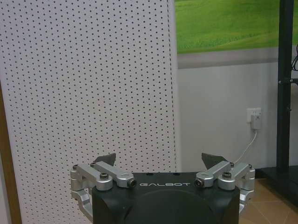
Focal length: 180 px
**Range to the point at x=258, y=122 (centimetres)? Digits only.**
104.2

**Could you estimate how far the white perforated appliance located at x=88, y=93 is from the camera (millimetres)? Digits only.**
559

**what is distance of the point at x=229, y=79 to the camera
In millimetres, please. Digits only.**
1057

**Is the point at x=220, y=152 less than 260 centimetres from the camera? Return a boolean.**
True

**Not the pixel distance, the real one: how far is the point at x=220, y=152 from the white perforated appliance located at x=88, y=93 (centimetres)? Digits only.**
87.5

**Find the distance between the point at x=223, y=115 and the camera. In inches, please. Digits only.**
42.6

